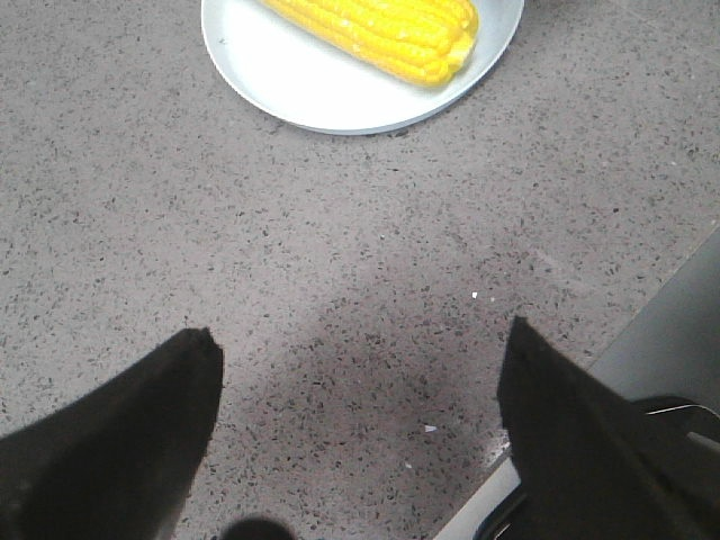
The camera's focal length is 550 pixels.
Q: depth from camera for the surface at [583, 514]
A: Depth: 8.4 centimetres.
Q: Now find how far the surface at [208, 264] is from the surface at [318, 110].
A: approx 10.3 centimetres
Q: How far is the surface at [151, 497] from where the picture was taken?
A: Looks like 8.7 centimetres.
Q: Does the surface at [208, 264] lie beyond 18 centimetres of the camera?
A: Yes
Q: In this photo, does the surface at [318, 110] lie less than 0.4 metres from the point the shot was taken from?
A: Yes
